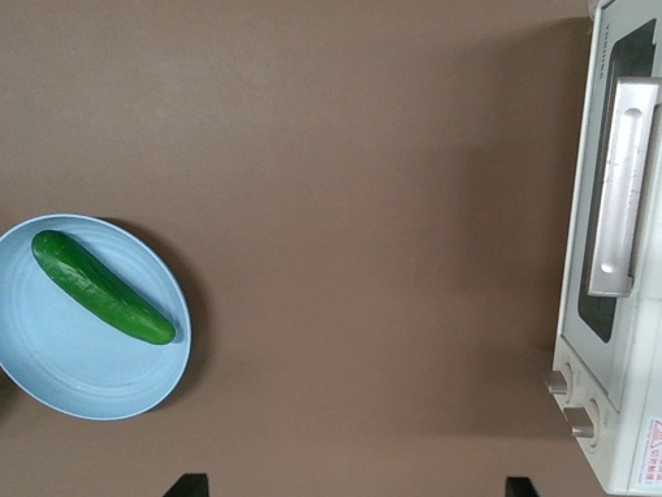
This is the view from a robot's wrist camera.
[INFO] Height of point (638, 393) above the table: 206 mm.
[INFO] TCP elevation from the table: 381 mm.
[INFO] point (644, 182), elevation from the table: 193 mm.
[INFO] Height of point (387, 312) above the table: 0 mm.
